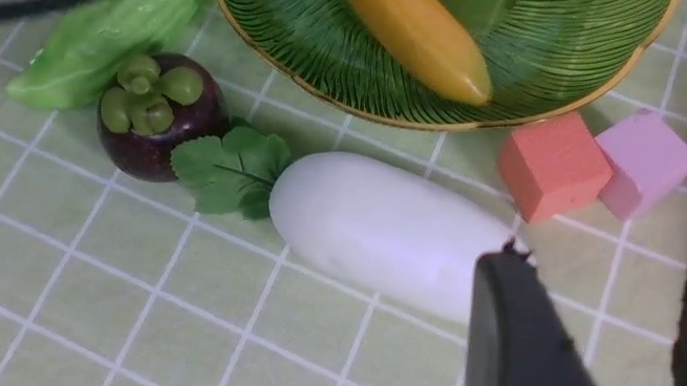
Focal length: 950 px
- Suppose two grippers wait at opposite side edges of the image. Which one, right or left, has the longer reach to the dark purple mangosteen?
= right
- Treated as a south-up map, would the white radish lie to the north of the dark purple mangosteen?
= yes
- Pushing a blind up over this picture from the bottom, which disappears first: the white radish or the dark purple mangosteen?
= the white radish
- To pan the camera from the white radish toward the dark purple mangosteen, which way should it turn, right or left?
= left
